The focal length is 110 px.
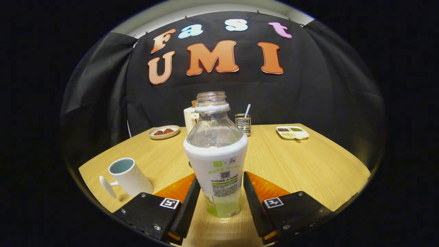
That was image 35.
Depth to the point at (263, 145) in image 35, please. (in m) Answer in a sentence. The camera sees the point at (263, 145) in image 35 at a depth of 0.375 m.
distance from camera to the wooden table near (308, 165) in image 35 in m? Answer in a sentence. The estimated depth of the wooden table near (308, 165) in image 35 from the camera is 0.224 m.
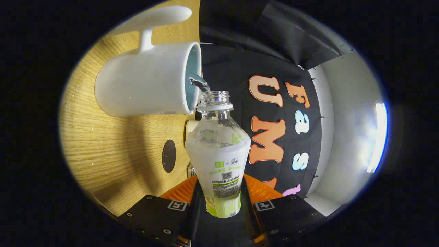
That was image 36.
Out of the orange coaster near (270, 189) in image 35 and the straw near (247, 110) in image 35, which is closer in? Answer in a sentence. Comparing how far the orange coaster near (270, 189) in image 35 and the straw near (247, 110) in image 35 are from the camera, the nearer is the orange coaster.
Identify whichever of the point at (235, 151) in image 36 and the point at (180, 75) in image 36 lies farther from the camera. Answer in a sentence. Of the point at (235, 151) in image 36 and the point at (180, 75) in image 36, the camera is farther from the point at (235, 151) in image 36.
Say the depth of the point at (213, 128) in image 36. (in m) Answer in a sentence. Looking through the camera, the point at (213, 128) in image 36 is about 0.086 m away.
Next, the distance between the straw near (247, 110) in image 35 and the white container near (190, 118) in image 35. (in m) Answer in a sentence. As the crow flies, the straw near (247, 110) in image 35 to the white container near (190, 118) in image 35 is 0.282 m.
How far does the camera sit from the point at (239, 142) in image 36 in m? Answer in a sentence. From where the picture was taken, the point at (239, 142) in image 36 is about 0.083 m away.
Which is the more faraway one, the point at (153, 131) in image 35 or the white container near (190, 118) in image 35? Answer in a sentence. Checking the point at (153, 131) in image 35 against the white container near (190, 118) in image 35, the farther from the camera turns out to be the point at (153, 131) in image 35.
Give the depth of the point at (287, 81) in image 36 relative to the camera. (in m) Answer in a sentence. The distance between the lens and the point at (287, 81) in image 36 is 0.878 m.
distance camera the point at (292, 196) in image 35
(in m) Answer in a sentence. From the look of it, the point at (292, 196) in image 35 is 0.063 m from the camera.
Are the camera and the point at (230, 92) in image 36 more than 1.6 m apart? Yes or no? no
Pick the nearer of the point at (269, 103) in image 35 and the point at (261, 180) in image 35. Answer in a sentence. Looking at the point at (269, 103) in image 35 and the point at (261, 180) in image 35, the camera sits closer to the point at (261, 180) in image 35.
